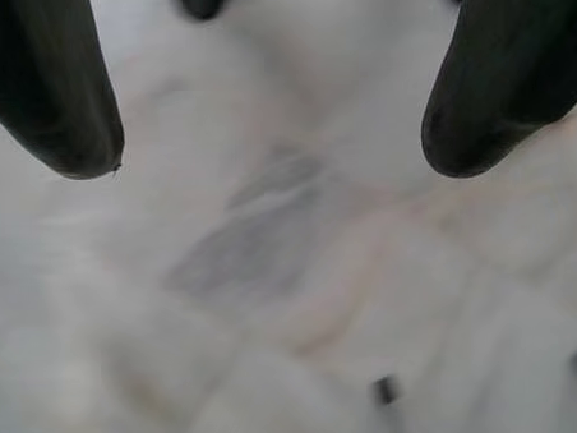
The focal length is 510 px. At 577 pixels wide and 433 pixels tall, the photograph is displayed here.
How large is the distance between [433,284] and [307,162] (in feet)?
0.844

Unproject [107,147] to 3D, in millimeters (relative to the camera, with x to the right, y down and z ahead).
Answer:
(-33, -13, 90)

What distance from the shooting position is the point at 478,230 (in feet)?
2.408

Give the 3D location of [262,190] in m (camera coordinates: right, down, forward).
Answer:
(-0.034, -0.034, 0.651)

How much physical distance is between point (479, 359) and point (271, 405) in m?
0.313

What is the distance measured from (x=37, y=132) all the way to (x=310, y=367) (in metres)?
0.690

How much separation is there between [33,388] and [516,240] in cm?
71.5

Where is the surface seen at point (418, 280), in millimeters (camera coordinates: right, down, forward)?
(183, 90, 730)

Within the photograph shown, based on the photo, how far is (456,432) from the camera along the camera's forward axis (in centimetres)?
77.4

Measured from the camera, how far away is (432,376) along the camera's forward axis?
29.70 inches

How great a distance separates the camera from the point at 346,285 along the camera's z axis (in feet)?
2.331

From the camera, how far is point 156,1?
57.1cm

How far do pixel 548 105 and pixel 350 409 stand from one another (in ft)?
2.405

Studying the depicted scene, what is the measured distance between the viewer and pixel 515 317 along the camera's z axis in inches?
30.03

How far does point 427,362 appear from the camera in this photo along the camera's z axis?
750 mm

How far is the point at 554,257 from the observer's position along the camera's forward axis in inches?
29.95

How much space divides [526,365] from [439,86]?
0.797 meters

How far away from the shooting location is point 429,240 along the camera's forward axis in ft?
2.375
